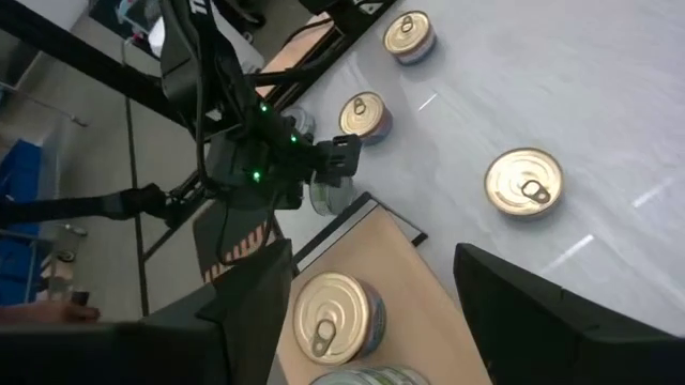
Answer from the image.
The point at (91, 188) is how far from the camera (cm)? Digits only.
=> 334.0
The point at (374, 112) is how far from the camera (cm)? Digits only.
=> 57.1
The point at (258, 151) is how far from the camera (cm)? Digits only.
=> 36.8
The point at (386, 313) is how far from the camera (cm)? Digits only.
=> 33.8
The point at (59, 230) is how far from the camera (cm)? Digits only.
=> 316.7
